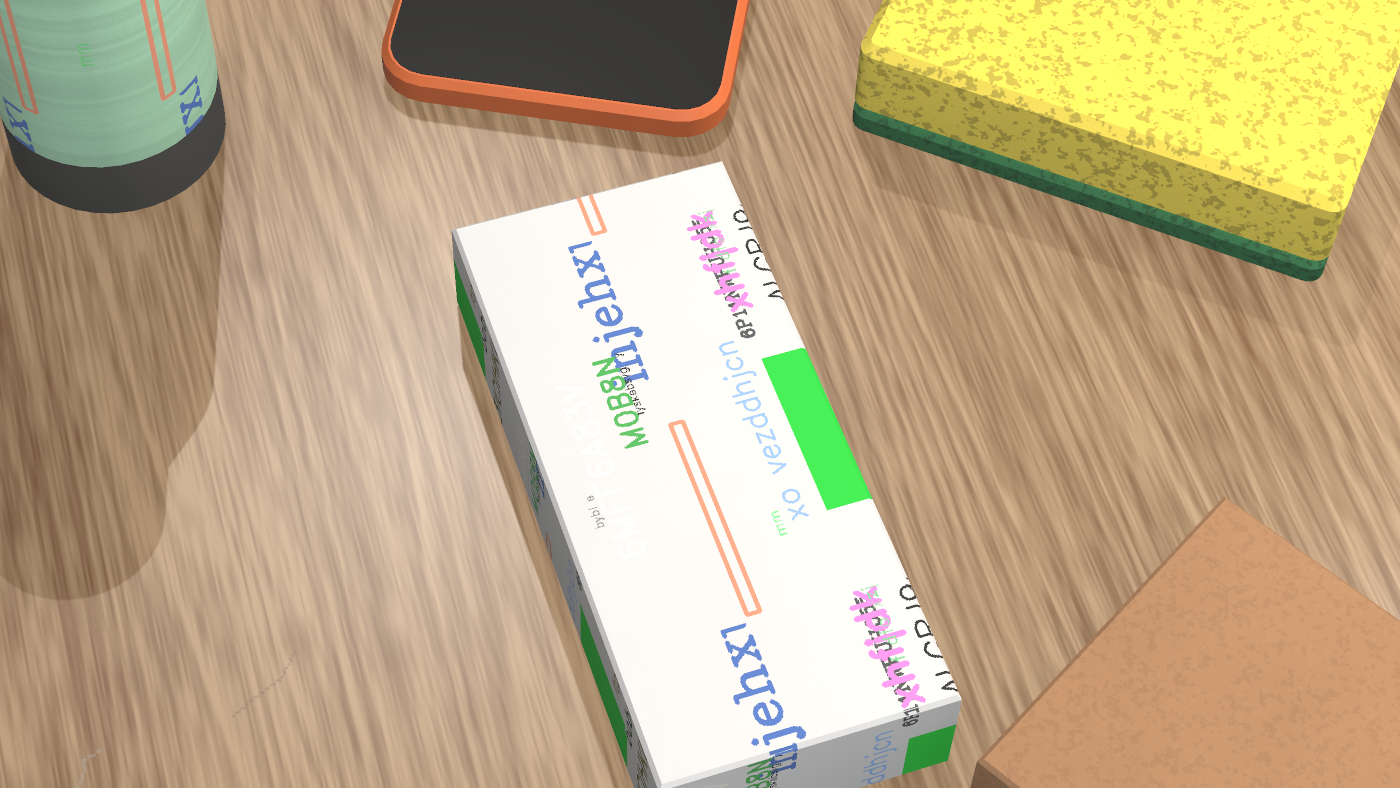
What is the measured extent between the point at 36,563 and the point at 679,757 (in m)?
0.13

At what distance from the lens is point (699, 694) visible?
0.47 metres

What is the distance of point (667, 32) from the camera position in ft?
1.88

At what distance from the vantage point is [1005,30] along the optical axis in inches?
21.69

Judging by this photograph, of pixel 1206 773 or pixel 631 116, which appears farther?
pixel 631 116

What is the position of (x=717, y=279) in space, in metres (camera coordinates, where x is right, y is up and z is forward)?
(0.003, 0.022, 0.515)

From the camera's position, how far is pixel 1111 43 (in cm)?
55.0

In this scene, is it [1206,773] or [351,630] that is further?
[351,630]

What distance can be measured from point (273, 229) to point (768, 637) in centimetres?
14.6

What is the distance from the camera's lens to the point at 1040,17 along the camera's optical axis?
1.815 feet

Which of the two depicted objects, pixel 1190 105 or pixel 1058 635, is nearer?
pixel 1058 635

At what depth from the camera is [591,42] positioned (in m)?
0.57

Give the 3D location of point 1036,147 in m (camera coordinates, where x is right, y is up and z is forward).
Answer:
(0.068, 0.050, 0.550)

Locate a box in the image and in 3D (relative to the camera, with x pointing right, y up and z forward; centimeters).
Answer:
[700,495], at (0.0, -1.8, 48.8)

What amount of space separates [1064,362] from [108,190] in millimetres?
194

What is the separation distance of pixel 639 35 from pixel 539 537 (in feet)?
0.39

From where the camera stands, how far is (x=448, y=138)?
0.56 meters

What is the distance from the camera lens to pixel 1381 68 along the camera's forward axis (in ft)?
1.80
